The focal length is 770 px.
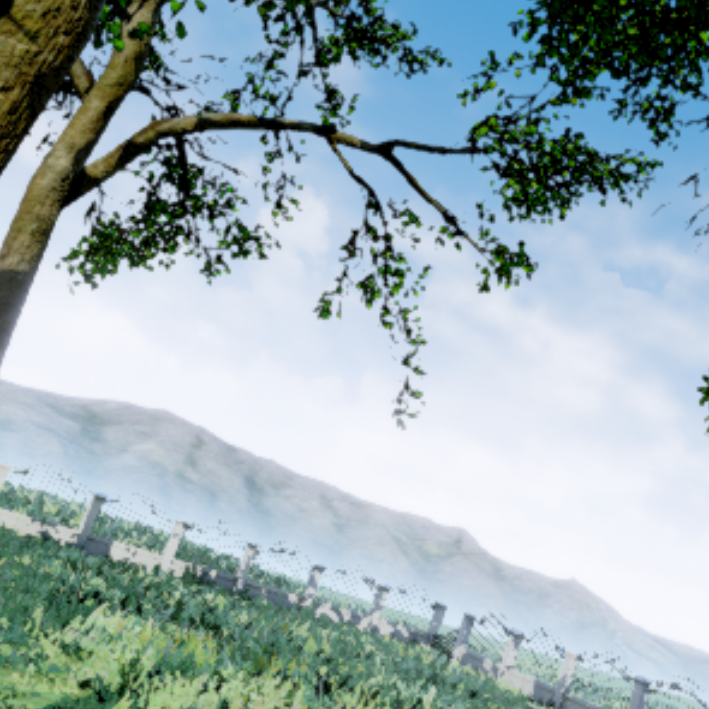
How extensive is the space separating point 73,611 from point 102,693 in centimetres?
563

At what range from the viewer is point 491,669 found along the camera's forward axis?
99.3 feet

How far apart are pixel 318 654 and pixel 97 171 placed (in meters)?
13.9

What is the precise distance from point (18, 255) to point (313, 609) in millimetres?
17756

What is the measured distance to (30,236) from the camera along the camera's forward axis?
66.5 ft

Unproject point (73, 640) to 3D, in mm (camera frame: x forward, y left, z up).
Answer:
(15045, 4855, -5183)

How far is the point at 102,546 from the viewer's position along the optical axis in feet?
95.3

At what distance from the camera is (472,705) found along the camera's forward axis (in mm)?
20484

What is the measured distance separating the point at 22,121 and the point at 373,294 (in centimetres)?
2308

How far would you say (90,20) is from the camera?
265 inches

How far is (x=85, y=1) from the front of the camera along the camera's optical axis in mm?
6604

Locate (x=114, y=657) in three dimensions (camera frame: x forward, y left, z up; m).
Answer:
(14.88, 4.12, -5.48)

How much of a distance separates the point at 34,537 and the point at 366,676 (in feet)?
43.0

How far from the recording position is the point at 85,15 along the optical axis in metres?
6.61

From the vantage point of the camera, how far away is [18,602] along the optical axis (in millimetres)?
16548

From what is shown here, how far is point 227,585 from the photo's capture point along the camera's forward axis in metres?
30.8

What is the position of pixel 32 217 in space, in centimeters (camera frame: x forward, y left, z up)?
(2031, 751, 332)
